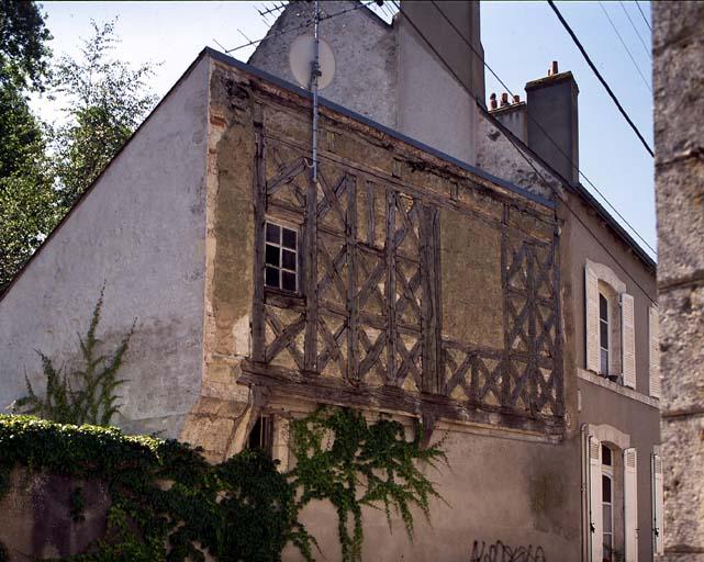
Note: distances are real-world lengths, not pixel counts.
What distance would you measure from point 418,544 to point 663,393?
9228 mm

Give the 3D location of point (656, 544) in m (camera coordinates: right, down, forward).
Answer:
(4.91, 4.26, 17.45)

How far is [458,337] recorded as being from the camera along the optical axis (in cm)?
1381

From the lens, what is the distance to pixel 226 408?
35.3ft

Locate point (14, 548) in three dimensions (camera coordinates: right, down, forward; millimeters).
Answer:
(-2853, 2263, 9148)

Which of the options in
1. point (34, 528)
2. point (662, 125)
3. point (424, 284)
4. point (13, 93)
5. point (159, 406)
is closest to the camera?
point (662, 125)

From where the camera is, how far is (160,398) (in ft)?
36.3

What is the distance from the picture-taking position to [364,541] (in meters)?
12.2

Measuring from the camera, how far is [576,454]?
15.8 metres

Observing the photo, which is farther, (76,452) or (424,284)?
(424,284)

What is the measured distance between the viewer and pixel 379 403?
1245cm

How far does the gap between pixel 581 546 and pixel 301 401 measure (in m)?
5.97

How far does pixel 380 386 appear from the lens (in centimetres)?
1248

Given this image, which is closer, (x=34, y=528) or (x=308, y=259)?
(x=34, y=528)

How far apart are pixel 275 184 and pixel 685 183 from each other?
7881mm

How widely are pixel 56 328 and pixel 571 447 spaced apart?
7.53 metres

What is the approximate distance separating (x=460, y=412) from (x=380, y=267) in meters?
2.23

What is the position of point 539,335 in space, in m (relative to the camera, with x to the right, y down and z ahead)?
(2.68, 0.77, 15.40)

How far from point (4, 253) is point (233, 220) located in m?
10.5

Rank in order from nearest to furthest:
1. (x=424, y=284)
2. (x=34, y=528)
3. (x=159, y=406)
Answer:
(x=34, y=528), (x=159, y=406), (x=424, y=284)

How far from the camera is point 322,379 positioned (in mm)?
11773

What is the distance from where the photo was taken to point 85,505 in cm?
972

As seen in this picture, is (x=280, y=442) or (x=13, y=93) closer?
(x=280, y=442)
